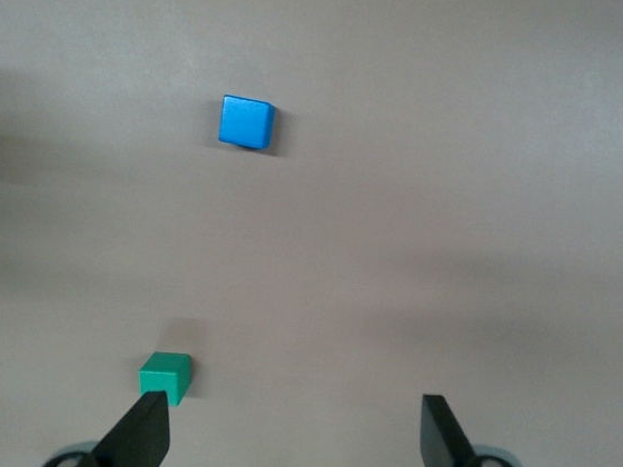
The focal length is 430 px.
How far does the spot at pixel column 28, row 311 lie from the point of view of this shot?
0.582 m
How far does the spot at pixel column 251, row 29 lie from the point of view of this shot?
0.499 m
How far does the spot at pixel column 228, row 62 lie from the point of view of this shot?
0.508 m
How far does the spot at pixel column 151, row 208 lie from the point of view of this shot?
0.547 m
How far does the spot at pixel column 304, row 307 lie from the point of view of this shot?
0.566 m
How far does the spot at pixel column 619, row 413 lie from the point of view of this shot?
0.579 m
